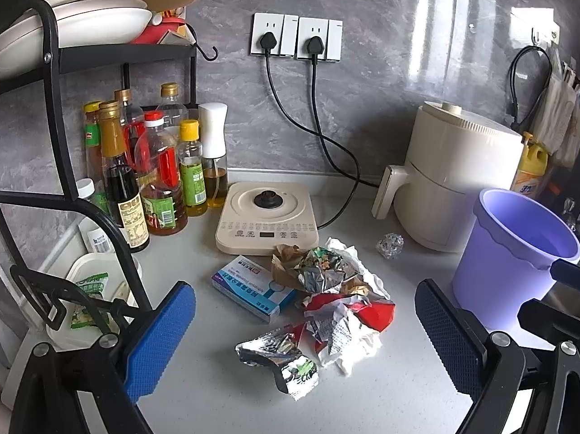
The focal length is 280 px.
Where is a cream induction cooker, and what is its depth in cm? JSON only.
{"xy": [262, 214], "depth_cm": 50.3}
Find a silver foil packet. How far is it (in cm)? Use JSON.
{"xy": [275, 350], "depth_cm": 26.4}
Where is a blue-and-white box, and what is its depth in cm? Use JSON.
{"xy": [245, 282], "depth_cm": 36.5}
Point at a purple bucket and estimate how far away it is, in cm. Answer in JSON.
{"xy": [518, 239], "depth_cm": 25.2}
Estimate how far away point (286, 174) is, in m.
0.618
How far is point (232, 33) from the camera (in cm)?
45.5
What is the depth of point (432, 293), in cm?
9.1
